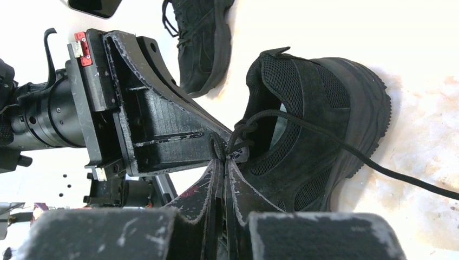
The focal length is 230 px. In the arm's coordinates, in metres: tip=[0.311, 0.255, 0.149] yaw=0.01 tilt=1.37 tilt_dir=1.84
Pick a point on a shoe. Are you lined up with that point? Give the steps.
Shoe: at (203, 32)
Going straight down, the gripper lands at: (269, 172)
Gap right in the image ~ -0.150 m
Gap up in the image ~ 0.265 m
Image right, in the arm's axes = (cos(yaw), sin(yaw)) = (cos(0.01), sin(0.01)) = (1.000, 0.010)
Image up, in the arm's axes = (-sin(yaw), cos(yaw)) = (-0.010, 1.000)
Move = gap right * image right + gap up * image up = -0.150 * (1.000, 0.010) + 0.265 * (-0.010, 1.000) = (-0.153, 0.264) m
New position = tip + move = (0.311, 0.255) + (-0.153, 0.264) = (0.158, 0.519) m
Length of the move = sqrt((-0.153)**2 + 0.264**2) = 0.305 m
Lined up (within 0.02 m)? 0.305 >= 0.02, so no
